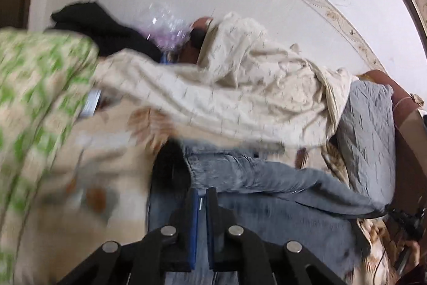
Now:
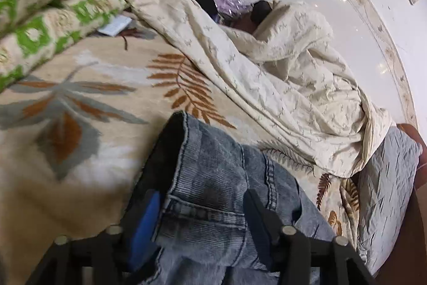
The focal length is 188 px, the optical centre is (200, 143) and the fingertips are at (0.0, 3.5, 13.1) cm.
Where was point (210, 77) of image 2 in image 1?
[173, 117]
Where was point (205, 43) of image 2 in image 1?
[161, 89]
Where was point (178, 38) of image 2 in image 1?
[139, 94]
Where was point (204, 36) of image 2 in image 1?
[158, 85]
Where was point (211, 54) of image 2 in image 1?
[169, 96]
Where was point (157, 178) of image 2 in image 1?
[162, 199]
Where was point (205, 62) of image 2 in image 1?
[165, 106]
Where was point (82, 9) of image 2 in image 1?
[66, 105]
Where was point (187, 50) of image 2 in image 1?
[149, 102]
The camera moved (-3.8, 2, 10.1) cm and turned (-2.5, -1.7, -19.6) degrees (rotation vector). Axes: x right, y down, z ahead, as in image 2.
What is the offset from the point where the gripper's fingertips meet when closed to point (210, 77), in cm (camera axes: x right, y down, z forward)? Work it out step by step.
Same point in image 1: (173, 117)
Lens distortion: too large to triangulate
Depth by eye ≈ 31.0 cm
Right of the camera ≈ 1.7 cm
Down from the camera ≈ -11.4 cm
Offset = (right, down, depth) - fingertips = (1.7, -11.4, 31.0) - (0.0, 3.5, 13.1) = (1.7, -14.9, 17.9) cm
Would the fingertips close on that exact spot? no
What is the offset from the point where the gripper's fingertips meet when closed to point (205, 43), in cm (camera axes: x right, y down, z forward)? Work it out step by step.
Same point in image 1: (161, 89)
Lens distortion: too large to triangulate
Depth by eye ≈ 29.3 cm
Right of the camera ≈ 0.8 cm
Down from the camera ≈ -17.3 cm
Offset = (right, down, depth) - fingertips = (0.8, -17.3, 29.3) - (0.0, 3.5, 13.1) = (0.8, -20.8, 16.2) cm
Would the fingertips close on that exact spot? no
